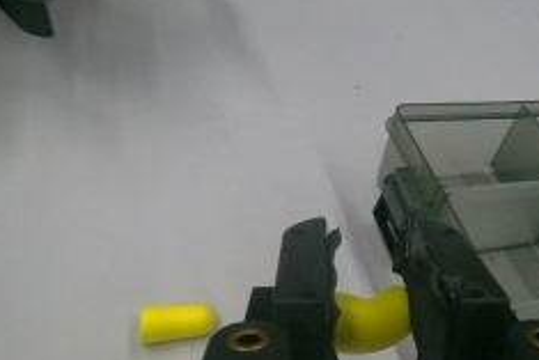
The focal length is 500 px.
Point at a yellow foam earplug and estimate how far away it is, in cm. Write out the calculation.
Pixel: (177, 322)
Edge pixels: (140, 325), (215, 320)
Span in pixels = sqrt((215 - 140)^2 + (325 - 320)^2) = 75 px
True span ≈ 2.4 cm
Distance = focal length * true span / span in pixels = 500 * 2.4 / 75 = 16.0 cm
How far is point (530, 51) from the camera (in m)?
0.347
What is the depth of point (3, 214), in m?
0.194
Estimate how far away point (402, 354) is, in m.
0.180
